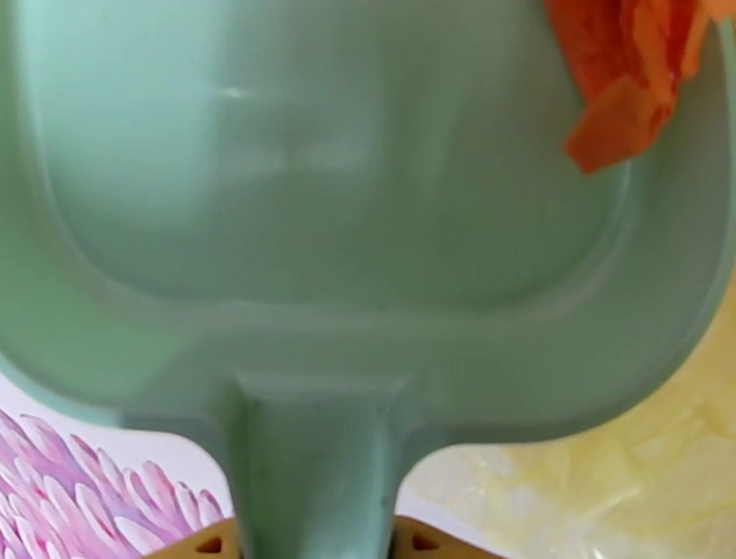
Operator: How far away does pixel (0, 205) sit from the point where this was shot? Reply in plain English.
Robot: The camera is 0.074m from pixel (0, 205).
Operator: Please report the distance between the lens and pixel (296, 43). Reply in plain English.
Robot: Looks like 0.079m.
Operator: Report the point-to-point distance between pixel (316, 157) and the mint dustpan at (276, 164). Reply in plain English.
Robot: Just about 0.007m.
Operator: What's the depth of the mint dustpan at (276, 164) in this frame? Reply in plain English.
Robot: About 0.085m from the camera.
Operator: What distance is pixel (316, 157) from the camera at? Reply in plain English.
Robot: Around 0.085m.
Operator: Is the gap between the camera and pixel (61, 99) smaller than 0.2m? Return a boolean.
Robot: true
